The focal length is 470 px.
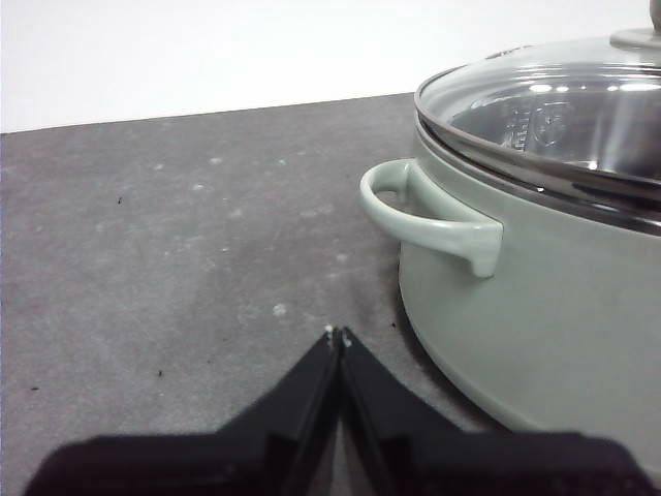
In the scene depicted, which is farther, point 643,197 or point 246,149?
point 246,149

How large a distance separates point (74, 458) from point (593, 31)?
919 mm

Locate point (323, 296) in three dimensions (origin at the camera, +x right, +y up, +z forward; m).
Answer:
(-0.011, -0.034, 0.339)

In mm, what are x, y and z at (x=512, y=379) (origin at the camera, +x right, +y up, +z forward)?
(74, -56, 200)

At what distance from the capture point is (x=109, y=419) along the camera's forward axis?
260 millimetres

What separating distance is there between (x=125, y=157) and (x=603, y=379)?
1.874 ft

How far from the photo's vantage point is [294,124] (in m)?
0.656

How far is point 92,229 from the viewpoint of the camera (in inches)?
17.17

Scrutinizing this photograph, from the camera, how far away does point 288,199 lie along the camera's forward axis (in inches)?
18.37

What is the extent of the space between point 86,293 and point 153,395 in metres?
0.128

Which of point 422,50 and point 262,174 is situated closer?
point 262,174

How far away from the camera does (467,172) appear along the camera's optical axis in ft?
0.615

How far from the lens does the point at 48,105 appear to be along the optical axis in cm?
68.0

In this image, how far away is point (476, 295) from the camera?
199 mm

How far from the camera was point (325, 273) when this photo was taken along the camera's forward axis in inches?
14.23

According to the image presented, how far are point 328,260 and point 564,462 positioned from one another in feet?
1.062

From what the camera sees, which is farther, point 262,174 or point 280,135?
point 280,135

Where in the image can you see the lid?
(557, 114)
